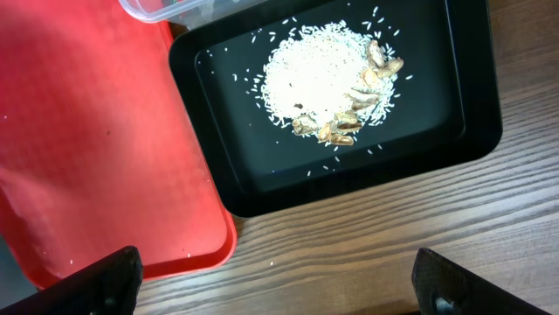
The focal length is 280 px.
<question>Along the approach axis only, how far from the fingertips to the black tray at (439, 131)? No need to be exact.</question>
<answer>202 millimeters.</answer>
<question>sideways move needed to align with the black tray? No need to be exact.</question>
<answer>165 millimeters right.</answer>
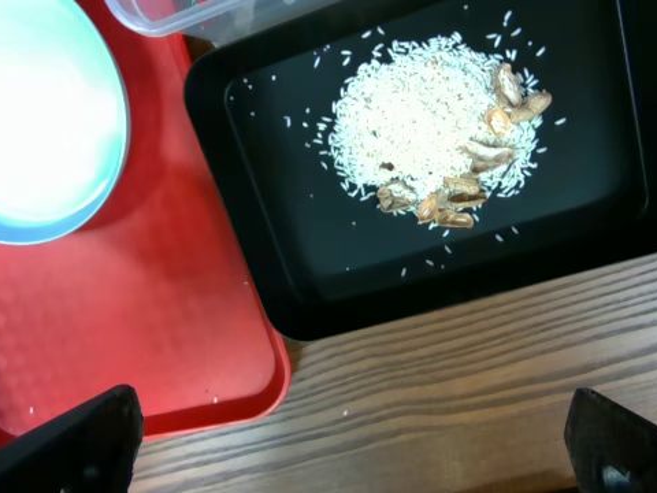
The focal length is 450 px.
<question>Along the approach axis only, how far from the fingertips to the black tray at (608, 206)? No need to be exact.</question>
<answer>202 millimeters.</answer>
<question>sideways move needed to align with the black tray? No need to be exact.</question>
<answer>165 millimeters right.</answer>
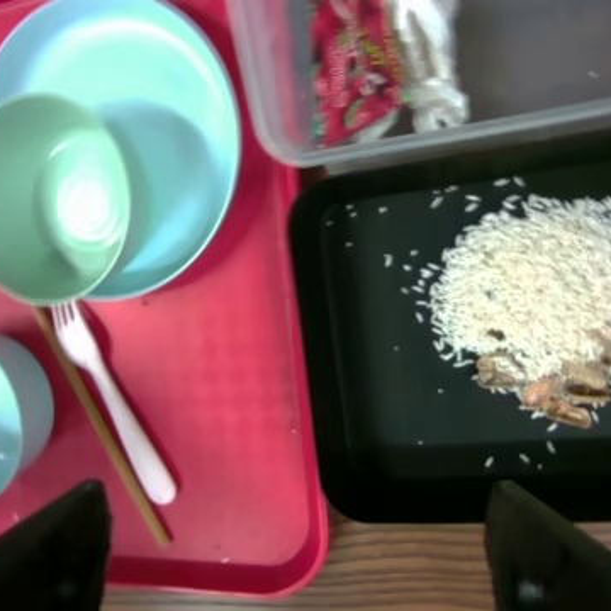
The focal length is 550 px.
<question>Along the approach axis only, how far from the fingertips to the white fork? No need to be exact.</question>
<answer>251 millimeters.</answer>
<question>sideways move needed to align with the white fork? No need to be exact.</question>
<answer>150 millimeters left.</answer>
